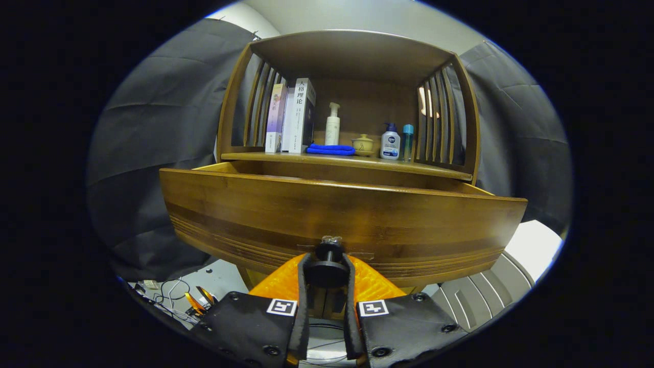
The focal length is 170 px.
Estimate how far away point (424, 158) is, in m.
0.52
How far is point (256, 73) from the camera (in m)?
0.32
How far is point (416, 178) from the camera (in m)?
0.32
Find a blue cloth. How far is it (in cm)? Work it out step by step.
Pixel: (325, 150)
Edge pixels: (307, 148), (354, 151)
Size in the image = √((354 − 307)² + (151 − 148)²) = 47 px
Actual size ≈ 13.1 cm
Depth = focal length × actual size / size in the image = 170 × 13.1 / 47 = 47.4 cm
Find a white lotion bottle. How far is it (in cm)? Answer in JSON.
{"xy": [332, 128], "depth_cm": 48.6}
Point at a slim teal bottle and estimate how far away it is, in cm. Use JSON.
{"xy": [407, 139], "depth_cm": 49.0}
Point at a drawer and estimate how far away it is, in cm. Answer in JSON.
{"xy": [255, 210], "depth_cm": 14.7}
